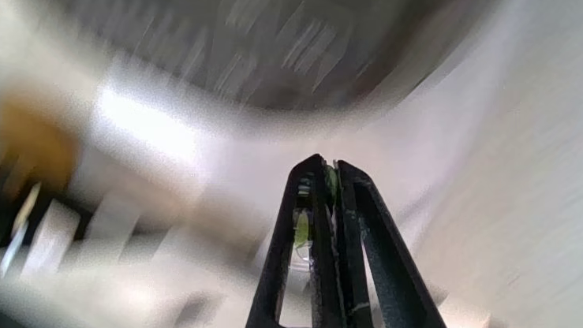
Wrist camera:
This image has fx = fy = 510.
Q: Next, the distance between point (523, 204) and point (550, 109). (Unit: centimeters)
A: Approximately 7.0 cm
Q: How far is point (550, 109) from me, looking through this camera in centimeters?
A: Approximately 36.0 cm
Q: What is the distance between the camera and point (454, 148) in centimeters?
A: Approximately 38.8 cm
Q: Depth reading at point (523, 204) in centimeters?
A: Approximately 37.7 cm
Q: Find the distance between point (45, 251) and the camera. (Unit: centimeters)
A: Approximately 59.3 cm
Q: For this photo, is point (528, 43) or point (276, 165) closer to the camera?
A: Point (528, 43)
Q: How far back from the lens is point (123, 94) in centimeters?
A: Approximately 50.3 cm
